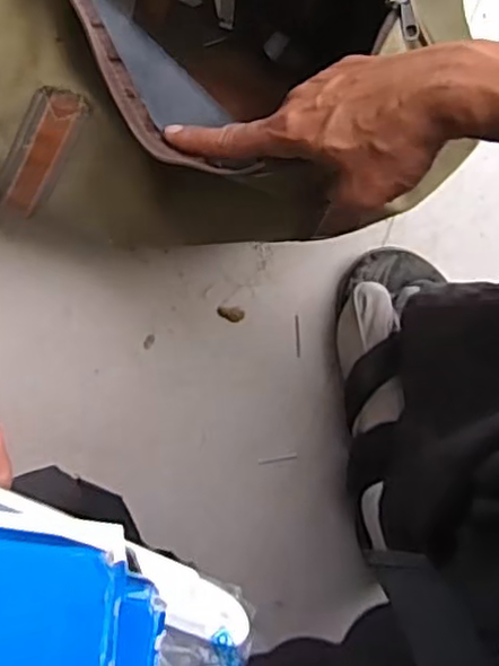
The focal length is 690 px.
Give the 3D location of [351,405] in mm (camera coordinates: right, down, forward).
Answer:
(82, 53, 620)

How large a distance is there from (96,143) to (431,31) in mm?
233

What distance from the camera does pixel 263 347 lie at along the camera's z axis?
62.0cm

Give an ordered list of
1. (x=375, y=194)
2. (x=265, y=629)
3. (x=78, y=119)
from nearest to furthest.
(x=375, y=194)
(x=78, y=119)
(x=265, y=629)

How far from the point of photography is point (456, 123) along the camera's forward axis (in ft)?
1.093

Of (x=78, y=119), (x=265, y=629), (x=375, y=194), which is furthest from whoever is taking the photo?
(x=265, y=629)

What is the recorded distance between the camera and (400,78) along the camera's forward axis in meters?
0.342

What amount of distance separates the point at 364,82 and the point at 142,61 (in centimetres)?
14.9

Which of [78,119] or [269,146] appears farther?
[78,119]

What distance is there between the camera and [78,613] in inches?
5.92

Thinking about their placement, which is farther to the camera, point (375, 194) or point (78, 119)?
point (78, 119)

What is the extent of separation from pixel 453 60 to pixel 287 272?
0.298 meters

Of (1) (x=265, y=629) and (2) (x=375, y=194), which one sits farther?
(1) (x=265, y=629)

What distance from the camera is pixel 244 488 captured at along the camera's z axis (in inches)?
25.41

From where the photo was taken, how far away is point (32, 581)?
0.496 feet

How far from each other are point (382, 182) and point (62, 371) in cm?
33.6

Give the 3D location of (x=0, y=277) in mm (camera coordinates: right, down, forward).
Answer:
(-204, -46, 558)

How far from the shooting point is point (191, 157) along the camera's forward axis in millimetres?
418

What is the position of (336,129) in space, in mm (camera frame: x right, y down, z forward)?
(47, -108, 357)

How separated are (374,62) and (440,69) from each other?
0.049 meters

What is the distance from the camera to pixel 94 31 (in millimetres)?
392

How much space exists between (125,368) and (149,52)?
276 mm

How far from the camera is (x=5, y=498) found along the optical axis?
0.222 meters
